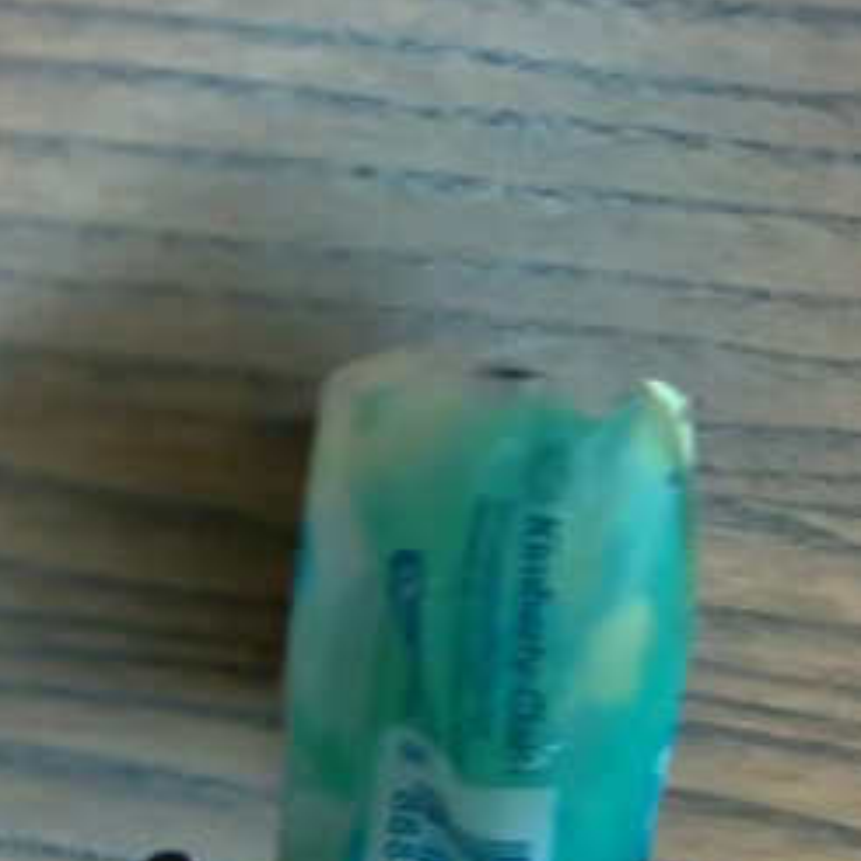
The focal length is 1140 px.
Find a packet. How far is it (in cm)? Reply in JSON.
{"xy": [498, 558], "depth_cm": 8.0}
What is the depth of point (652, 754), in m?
0.087
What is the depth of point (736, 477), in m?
0.136
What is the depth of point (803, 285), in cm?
13.5
